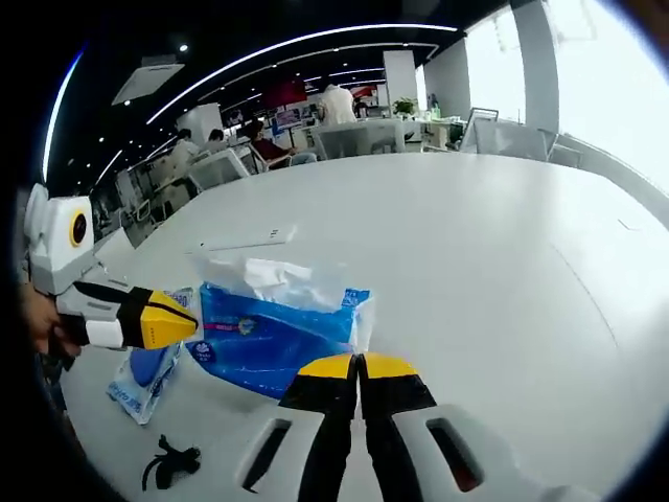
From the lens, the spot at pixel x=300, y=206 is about 50 centimeters away.
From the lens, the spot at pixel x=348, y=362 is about 10 centimeters away.
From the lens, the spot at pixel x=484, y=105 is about 242 centimeters away.
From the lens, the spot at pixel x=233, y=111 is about 263 centimeters away.
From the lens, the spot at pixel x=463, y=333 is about 20 centimeters away.
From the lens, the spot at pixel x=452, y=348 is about 19 centimeters away.
